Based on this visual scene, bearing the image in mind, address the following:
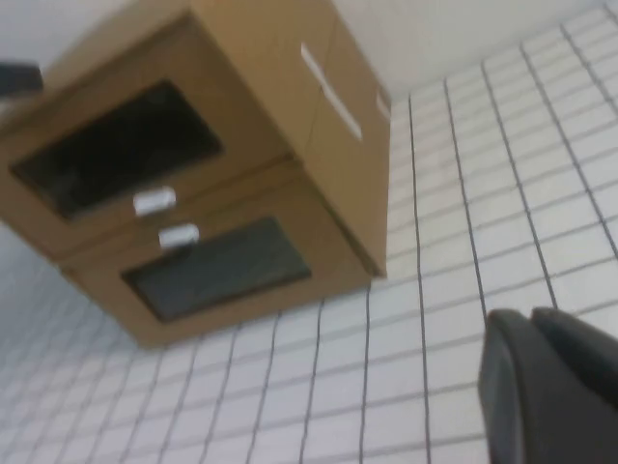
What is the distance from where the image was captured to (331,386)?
17.87 inches

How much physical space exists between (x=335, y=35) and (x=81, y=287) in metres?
0.376

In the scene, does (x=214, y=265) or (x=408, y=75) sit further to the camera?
(x=408, y=75)

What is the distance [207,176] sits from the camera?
0.458 m

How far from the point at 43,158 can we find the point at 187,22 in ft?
0.586

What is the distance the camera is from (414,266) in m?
0.501

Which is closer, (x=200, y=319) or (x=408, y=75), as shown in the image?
(x=200, y=319)

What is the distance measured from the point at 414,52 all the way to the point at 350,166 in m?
0.261

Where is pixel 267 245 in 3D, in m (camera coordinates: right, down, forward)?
(-0.029, 0.006, 0.497)

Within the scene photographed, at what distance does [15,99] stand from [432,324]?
0.374m

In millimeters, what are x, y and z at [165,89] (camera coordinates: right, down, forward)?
(-95, -104, 410)

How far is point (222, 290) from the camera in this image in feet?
1.795

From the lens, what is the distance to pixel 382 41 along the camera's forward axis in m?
0.705

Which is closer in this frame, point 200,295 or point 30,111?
point 30,111

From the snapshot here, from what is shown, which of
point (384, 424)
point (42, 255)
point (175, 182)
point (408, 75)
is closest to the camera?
point (384, 424)

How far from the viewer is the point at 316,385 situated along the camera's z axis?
462 mm

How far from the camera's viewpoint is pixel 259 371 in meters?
0.511

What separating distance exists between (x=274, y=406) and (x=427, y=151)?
0.316 m

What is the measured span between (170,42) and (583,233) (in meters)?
0.319

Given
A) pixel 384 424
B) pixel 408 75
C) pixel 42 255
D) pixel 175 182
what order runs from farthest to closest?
pixel 408 75, pixel 42 255, pixel 175 182, pixel 384 424

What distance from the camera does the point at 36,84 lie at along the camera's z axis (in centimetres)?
43.7

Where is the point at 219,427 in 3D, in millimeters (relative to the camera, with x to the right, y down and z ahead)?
(-68, 158, 488)

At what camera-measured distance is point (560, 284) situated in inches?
15.98
